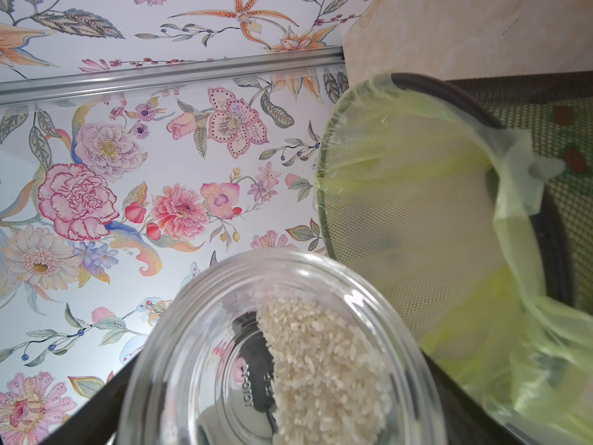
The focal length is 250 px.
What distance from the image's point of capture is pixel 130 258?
57.3cm

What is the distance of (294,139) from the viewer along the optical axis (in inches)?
26.78

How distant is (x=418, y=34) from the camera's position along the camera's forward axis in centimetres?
43.2

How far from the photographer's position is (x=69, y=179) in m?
0.520

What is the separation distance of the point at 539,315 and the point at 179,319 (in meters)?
0.141

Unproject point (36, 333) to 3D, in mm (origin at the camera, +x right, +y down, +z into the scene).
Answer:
(-574, 227, 524)

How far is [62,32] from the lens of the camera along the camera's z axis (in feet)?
1.209

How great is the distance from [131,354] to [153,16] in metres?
0.664

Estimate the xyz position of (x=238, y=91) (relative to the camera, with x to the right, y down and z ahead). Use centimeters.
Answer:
(-15.0, -31.1, 62.1)

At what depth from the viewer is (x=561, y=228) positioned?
0.108 m

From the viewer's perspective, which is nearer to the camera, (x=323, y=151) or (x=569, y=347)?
(x=569, y=347)

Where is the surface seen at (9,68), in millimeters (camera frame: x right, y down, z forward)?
(-523, -261, 412)

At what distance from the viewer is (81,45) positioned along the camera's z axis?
40.8cm

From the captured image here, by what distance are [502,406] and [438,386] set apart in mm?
104

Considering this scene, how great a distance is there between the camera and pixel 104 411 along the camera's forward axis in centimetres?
6.3

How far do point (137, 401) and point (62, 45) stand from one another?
1.909ft

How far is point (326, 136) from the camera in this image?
9.92 inches

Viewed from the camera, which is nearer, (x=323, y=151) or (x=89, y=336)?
(x=323, y=151)

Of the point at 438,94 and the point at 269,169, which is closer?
the point at 438,94

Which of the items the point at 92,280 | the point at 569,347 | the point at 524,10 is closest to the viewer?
the point at 569,347

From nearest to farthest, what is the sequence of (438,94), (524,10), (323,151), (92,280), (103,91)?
(438,94) < (323,151) < (524,10) < (103,91) < (92,280)

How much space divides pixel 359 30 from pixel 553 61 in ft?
1.224

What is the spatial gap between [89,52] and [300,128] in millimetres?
470
